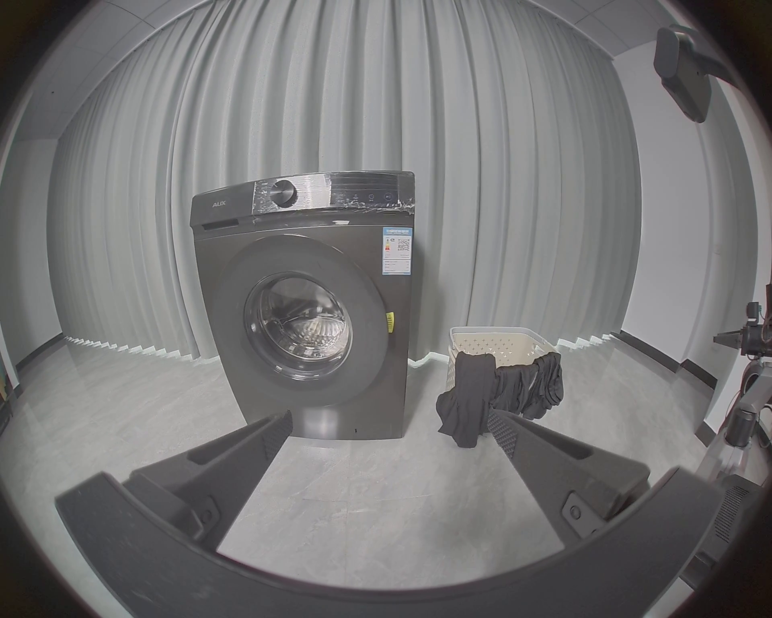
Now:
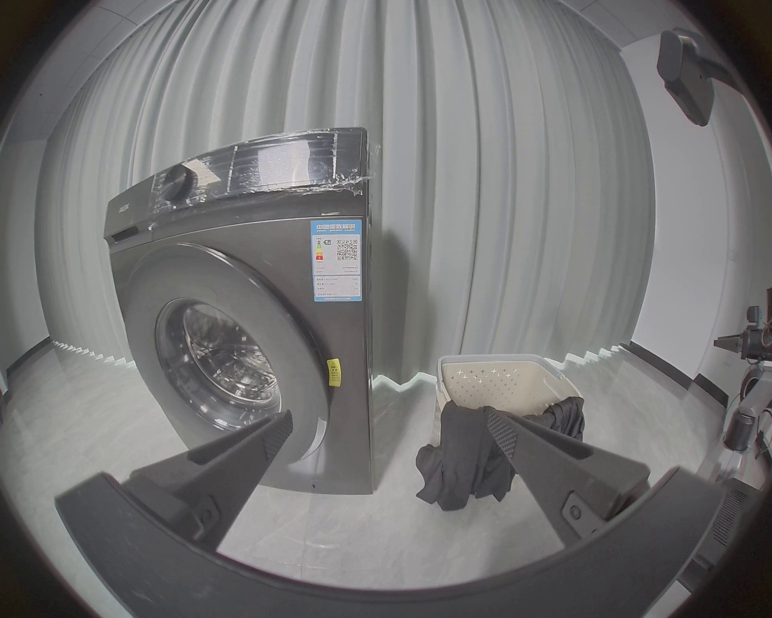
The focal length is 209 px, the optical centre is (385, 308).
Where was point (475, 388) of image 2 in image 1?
[478, 354]
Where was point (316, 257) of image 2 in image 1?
[385, 248]
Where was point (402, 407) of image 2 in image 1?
[418, 377]
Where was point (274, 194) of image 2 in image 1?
[361, 210]
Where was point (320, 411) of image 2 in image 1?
[382, 350]
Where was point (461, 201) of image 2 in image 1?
[465, 208]
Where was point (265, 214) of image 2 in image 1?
[354, 221]
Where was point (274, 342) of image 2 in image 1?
[357, 299]
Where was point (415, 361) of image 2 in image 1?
[428, 341]
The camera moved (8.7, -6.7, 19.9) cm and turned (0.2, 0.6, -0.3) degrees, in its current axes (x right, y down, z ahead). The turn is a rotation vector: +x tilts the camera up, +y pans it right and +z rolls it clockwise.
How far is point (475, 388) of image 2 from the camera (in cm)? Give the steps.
Same point in image 1: (478, 354)
Lens distortion: too large to triangulate
Depth by eye ≈ 65.1 cm
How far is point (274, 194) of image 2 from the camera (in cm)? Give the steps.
Same point in image 1: (361, 210)
Lens distortion: too large to triangulate
Depth by eye ≈ 23.0 cm
